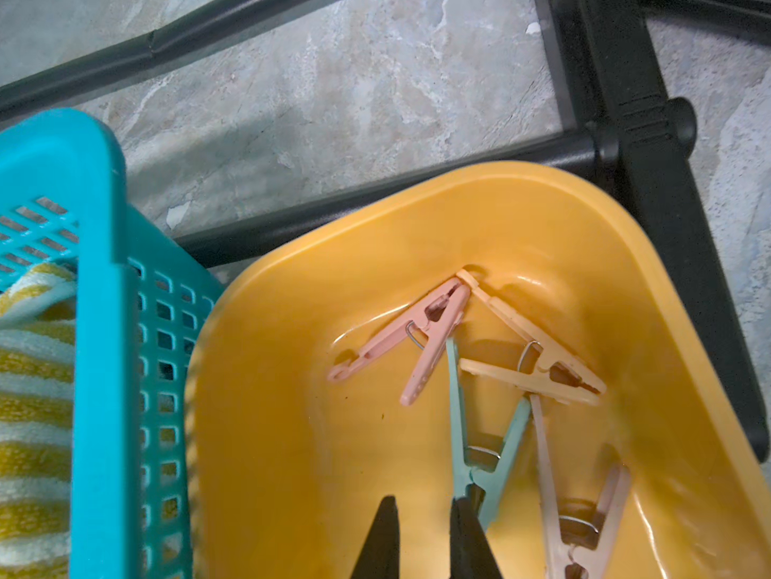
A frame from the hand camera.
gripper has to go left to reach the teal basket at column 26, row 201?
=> yep
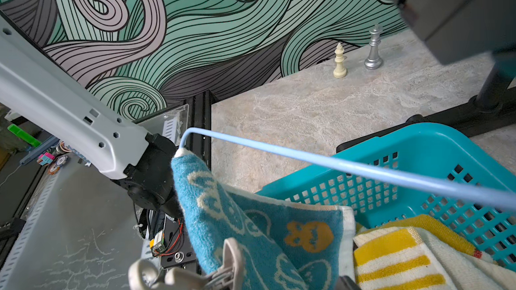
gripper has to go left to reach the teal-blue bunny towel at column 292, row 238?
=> nope
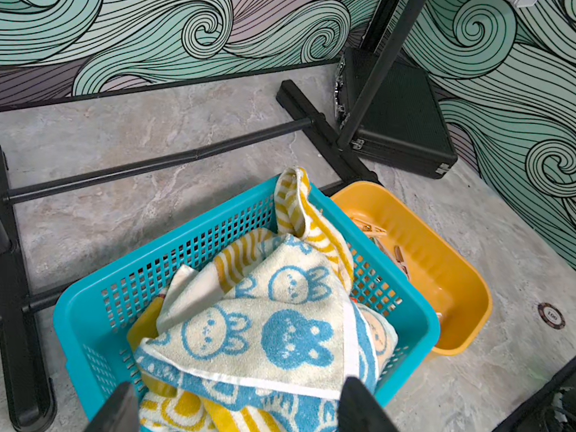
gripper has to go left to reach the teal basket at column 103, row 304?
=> yep
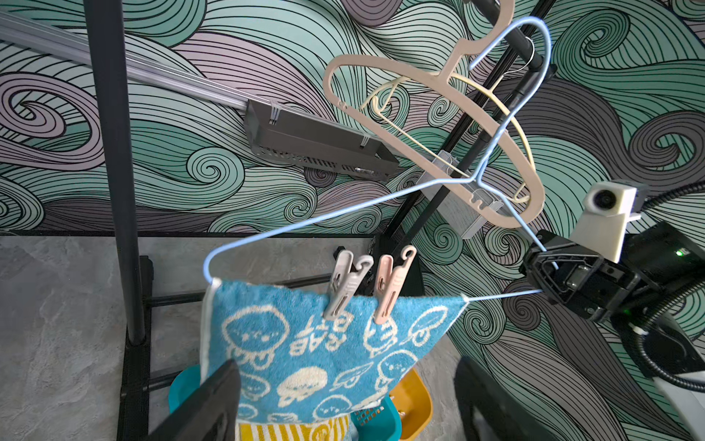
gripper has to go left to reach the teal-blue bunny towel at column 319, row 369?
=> yep
